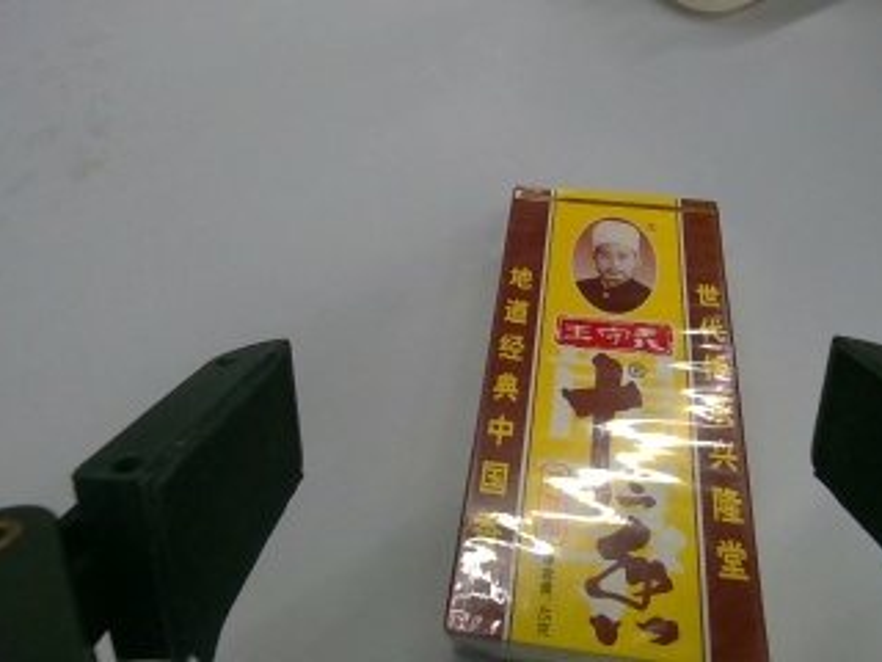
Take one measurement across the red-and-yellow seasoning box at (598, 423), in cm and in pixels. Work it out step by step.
Physical span ≈ 5.7 cm
Opposite edges: (478, 422), (740, 426)
Span in the image = √((740 − 478)² + (426 − 422)²) = 262 px
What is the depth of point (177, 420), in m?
0.07
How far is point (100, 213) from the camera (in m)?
0.20
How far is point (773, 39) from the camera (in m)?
0.26
